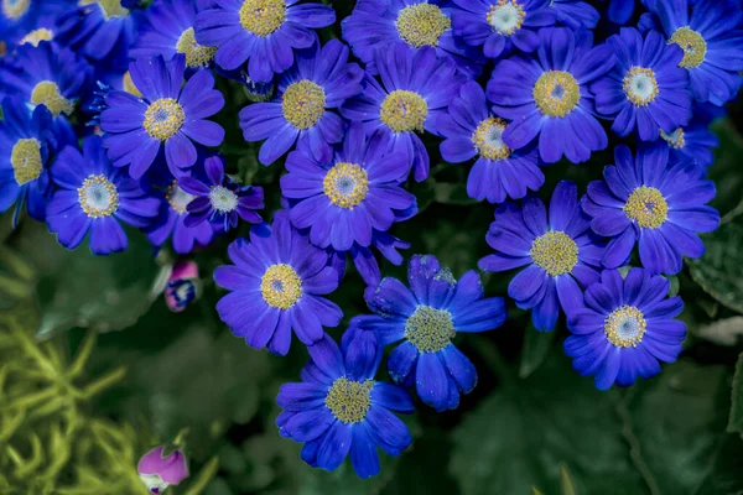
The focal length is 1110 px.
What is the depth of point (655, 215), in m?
0.30
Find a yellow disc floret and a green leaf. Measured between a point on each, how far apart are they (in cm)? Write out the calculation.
Yellow disc floret: pixel (304, 104), depth ≈ 29.9 cm
Green leaf: pixel (535, 349), depth ≈ 32.7 cm
Offset in the image plane ≈ 9.6 cm
Depth offset = 32.7 - 29.9 = 2.8 cm
Distance = sqrt(offset in the image plane^2 + depth offset^2) = sqrt(9.6^2 + 2.8^2) = 10.0 cm
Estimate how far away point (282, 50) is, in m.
0.30
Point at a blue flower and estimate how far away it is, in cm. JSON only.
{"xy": [431, 328], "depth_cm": 30.4}
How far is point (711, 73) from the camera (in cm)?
31.7
